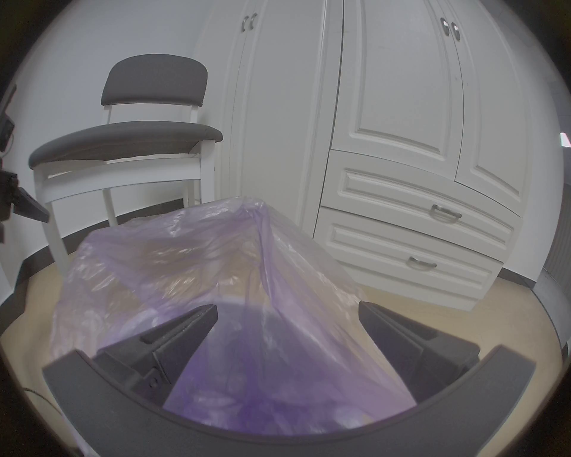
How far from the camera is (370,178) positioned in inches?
16.05

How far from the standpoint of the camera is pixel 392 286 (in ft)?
1.601

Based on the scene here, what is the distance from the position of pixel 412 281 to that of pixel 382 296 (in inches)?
4.98

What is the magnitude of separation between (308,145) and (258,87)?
304 mm

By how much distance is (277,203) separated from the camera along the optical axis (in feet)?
1.868

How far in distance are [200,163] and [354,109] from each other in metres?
0.439

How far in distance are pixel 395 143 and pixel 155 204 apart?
128.4 centimetres

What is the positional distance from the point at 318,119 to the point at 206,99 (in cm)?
55.4

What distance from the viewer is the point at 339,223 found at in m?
0.499

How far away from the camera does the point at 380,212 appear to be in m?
0.427

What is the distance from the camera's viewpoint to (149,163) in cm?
18.4

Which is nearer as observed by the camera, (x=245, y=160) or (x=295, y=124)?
(x=295, y=124)

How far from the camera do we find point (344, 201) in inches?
18.26

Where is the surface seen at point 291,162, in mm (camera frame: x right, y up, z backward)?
(18, 225, -496)

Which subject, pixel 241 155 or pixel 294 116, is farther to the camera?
pixel 241 155

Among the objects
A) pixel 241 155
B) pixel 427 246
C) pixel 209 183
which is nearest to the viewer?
pixel 209 183

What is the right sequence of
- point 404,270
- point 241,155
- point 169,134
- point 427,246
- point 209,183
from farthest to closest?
point 241,155 > point 404,270 > point 427,246 > point 209,183 > point 169,134

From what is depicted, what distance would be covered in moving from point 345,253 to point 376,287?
0.195m

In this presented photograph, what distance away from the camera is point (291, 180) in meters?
0.518

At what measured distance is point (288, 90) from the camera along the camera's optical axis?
0.407 m

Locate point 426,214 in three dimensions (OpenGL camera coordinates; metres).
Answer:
(0.422, 0.044, -0.362)

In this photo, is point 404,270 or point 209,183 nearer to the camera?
point 209,183

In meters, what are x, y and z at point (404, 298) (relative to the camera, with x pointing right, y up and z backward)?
(0.455, -0.266, -0.471)
